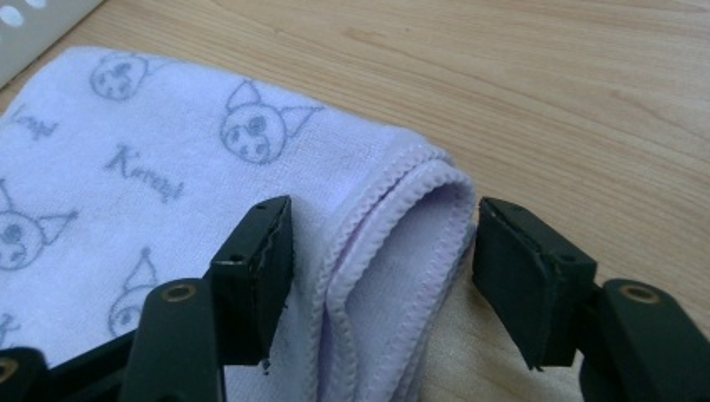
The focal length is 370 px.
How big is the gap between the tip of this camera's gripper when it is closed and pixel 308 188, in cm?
3.7

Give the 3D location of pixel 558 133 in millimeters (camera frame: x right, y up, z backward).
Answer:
(75, 25, -133)

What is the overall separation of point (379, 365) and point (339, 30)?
0.503 ft

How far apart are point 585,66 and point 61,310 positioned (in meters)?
0.20

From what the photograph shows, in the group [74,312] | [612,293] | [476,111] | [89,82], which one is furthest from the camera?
[476,111]

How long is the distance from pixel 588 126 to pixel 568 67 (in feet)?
0.10

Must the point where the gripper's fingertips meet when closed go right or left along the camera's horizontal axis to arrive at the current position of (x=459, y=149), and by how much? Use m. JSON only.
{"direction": "right", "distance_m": 0.030}

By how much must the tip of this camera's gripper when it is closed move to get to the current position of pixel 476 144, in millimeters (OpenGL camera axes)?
(37, 27, -23)

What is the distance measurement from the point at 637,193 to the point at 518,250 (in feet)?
0.24

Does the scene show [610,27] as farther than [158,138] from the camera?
Yes

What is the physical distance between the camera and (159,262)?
9.1 cm

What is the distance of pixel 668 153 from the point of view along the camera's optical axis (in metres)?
0.12

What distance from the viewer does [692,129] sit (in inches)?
4.97

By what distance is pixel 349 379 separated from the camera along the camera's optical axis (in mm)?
76

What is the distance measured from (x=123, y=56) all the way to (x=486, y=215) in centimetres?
12.5

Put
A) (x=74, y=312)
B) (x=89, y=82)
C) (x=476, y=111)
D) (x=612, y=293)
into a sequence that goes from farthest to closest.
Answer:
(x=476, y=111) > (x=89, y=82) > (x=74, y=312) > (x=612, y=293)

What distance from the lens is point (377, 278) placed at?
0.08 meters

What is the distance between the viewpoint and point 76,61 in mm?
125

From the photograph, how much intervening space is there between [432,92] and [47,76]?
0.14 m

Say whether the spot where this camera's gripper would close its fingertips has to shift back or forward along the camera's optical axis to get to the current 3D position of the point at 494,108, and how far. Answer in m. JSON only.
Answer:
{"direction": "forward", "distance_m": 0.030}

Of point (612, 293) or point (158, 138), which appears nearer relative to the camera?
point (612, 293)

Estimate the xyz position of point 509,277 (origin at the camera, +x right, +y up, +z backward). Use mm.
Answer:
(34, -17, -80)

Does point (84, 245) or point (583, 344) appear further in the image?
point (84, 245)

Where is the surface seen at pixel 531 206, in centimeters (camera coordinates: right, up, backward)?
(6.0, -0.2, -12.2)

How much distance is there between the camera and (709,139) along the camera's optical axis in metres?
0.12

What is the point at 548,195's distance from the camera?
0.403ft

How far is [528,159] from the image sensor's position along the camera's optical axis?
0.426 feet
